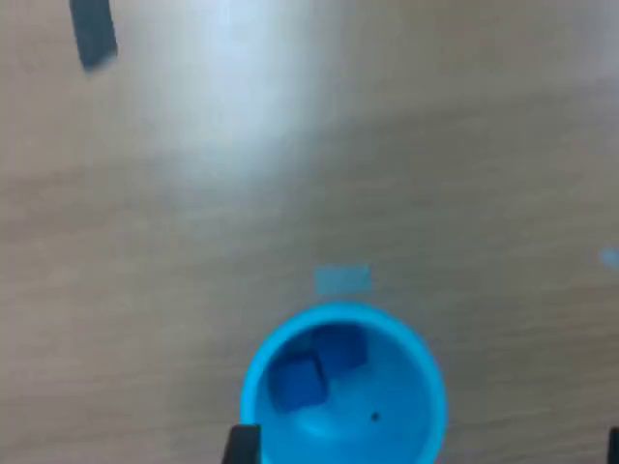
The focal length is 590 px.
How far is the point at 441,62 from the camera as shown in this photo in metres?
0.342

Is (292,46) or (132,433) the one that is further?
(132,433)

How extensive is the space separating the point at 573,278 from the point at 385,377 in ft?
0.408

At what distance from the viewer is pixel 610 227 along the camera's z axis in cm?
34.6

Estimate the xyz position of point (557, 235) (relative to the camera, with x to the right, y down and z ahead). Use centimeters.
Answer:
(14.5, 0.1, 34.8)

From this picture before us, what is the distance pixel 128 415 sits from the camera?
37.1cm

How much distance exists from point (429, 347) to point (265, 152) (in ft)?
0.505

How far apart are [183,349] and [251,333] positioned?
0.144 feet

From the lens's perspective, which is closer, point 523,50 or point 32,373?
point 523,50

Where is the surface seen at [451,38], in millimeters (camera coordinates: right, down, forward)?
(81, -112, 341)

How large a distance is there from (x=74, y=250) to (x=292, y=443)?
0.174m

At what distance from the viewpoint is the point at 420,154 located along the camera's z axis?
1.139ft

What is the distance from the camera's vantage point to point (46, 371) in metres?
0.371

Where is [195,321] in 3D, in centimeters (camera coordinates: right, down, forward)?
(-6.9, 5.4, 36.4)

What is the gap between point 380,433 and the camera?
0.346 metres

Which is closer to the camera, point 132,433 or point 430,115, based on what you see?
point 430,115

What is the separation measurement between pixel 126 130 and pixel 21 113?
6.3cm

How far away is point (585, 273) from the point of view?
349mm

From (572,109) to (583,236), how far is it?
73mm

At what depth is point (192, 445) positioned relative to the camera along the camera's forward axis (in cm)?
37.1

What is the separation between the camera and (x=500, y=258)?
351mm
